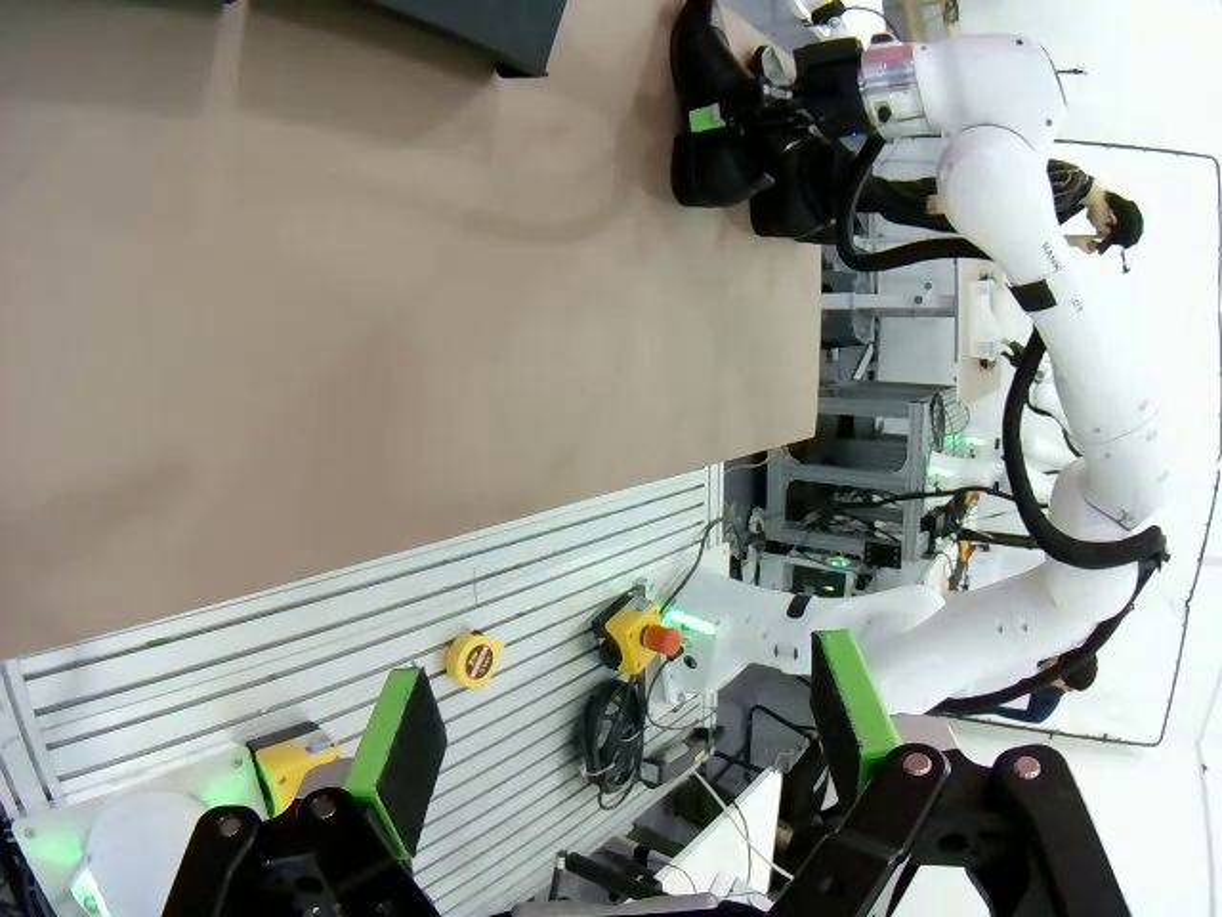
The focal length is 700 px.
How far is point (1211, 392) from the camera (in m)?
2.796
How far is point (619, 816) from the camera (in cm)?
100.1
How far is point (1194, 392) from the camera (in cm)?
285.9
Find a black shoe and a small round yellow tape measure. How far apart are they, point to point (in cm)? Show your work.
Black shoe: at (715, 163), depth ≈ 66.9 cm
Small round yellow tape measure: at (472, 658), depth ≈ 72.5 cm
Gap across the image ≈ 58.1 cm
Depth gap = 72.5 - 66.9 = 5.6 cm
Total distance = √(gap across the image² + depth gap²) = √(58.1² + 5.6²) = 58.4 cm
